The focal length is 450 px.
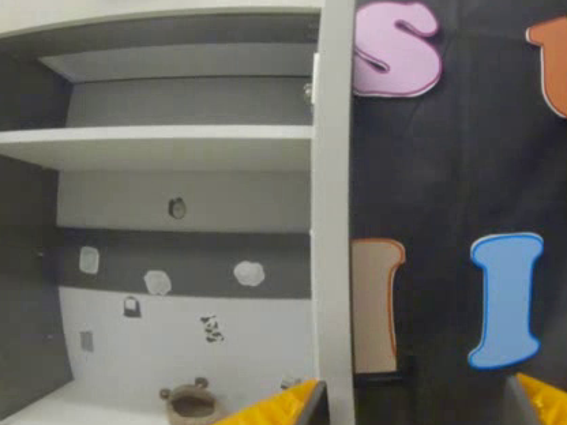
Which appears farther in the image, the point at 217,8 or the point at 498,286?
the point at 498,286

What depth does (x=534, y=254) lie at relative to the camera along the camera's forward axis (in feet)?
2.42

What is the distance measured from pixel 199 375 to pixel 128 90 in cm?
56.2

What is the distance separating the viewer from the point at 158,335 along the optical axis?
0.71m

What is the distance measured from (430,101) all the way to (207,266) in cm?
53.3

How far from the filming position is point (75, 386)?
2.291 feet

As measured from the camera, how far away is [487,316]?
0.75m

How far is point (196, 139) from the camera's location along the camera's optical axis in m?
0.47

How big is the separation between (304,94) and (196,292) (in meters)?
0.41

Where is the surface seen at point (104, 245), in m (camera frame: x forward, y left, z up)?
(0.728, 0.321, -0.066)

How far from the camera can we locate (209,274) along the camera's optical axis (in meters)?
0.71

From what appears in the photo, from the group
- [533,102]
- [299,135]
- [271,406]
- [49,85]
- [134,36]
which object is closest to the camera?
[271,406]

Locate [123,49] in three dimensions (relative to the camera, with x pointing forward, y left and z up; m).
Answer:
(0.569, 0.249, 0.256)

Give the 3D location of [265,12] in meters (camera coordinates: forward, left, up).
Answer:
(0.455, 0.035, 0.255)

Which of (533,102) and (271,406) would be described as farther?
(533,102)

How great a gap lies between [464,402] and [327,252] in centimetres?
79.9

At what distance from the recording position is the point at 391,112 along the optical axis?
2.572 feet

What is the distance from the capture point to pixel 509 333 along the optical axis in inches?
29.42

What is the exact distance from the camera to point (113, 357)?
28.08 inches

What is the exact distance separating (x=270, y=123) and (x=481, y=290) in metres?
0.52

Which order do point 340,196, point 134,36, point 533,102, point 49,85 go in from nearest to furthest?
point 340,196 < point 134,36 < point 49,85 < point 533,102

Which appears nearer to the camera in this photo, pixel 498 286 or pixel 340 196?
pixel 340 196

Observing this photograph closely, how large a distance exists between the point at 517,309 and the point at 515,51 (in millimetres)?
617
